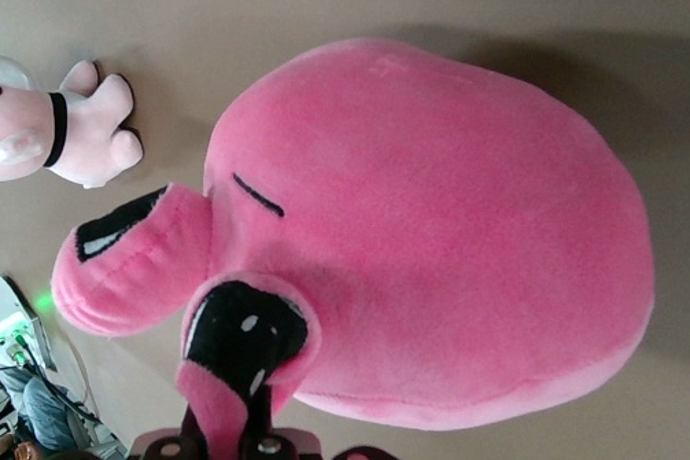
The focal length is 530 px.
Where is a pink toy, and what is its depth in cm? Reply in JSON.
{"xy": [412, 249], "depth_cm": 17.5}
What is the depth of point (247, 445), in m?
0.119
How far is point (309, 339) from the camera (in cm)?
15.7
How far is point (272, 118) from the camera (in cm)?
20.0
